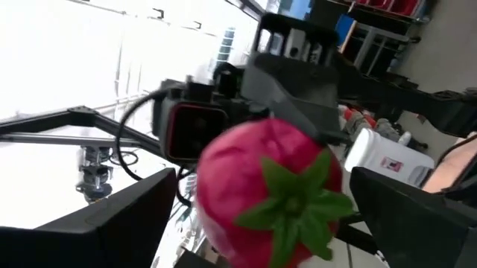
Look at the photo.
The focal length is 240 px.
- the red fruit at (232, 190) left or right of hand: left
